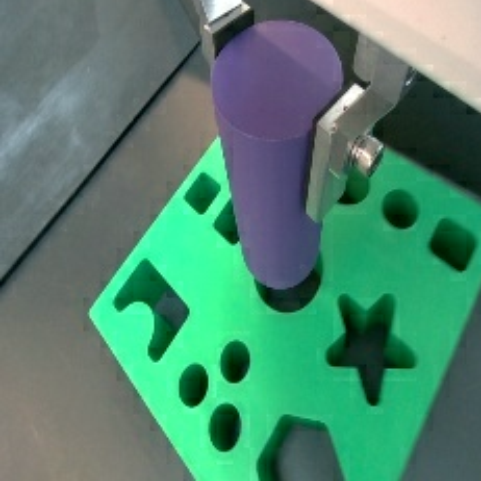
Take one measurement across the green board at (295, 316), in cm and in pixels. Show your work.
Real size ~ 24.0 cm
Edges: (136, 248), (440, 378)
Apparent size = sqrt((440 - 136)**2 + (378 - 248)**2) = 331 px
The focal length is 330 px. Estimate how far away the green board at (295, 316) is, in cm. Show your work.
Distance from the camera = focal length * real size / apparent size = 330 * 24.0 / 331 = 23.9 cm
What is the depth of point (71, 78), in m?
0.392
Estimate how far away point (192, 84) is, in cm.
42.6
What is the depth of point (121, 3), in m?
0.417
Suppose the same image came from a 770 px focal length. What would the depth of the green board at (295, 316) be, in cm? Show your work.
Distance from the camera = focal length * real size / apparent size = 770 * 24.0 / 331 = 55.8 cm
